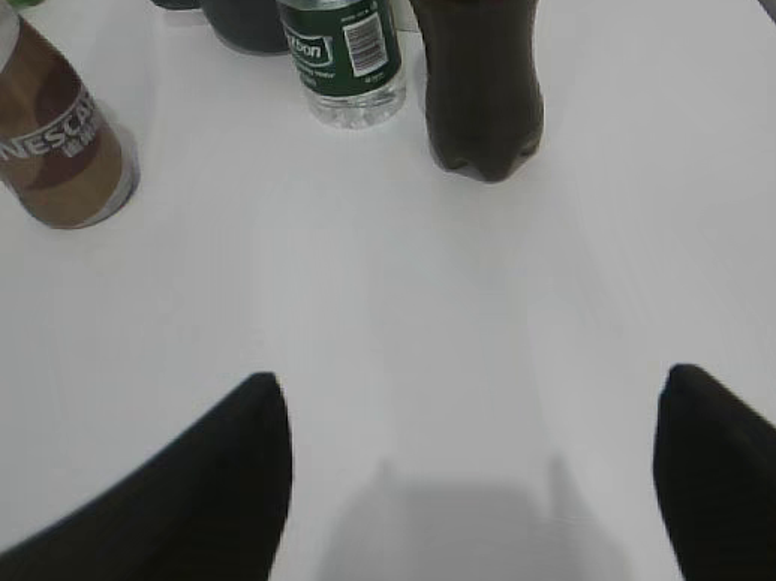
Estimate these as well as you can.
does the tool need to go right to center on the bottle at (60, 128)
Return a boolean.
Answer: false
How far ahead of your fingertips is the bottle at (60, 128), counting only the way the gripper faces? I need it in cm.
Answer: 22.4 cm
